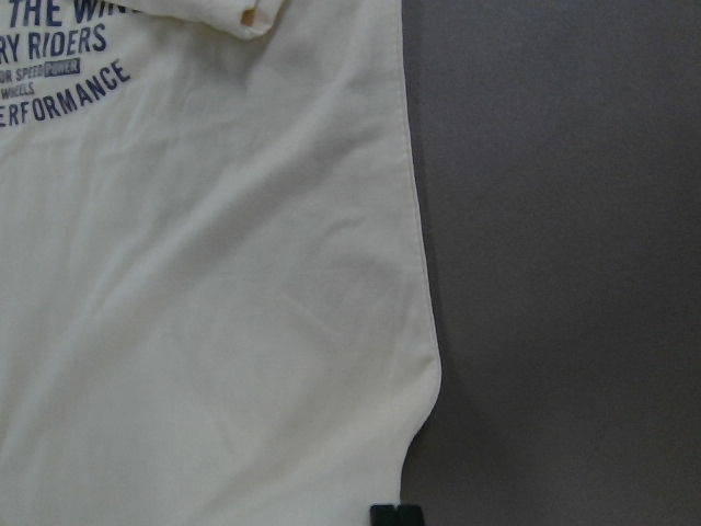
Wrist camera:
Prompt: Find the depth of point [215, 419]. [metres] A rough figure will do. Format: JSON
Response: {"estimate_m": 0.22}

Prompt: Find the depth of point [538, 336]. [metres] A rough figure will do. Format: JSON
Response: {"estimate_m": 0.20}

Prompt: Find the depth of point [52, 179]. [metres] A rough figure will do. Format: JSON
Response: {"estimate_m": 0.23}

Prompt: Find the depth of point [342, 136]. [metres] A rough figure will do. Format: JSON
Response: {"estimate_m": 0.21}

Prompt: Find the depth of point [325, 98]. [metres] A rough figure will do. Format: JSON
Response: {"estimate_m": 0.21}

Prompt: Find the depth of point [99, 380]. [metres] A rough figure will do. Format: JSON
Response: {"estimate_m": 0.23}

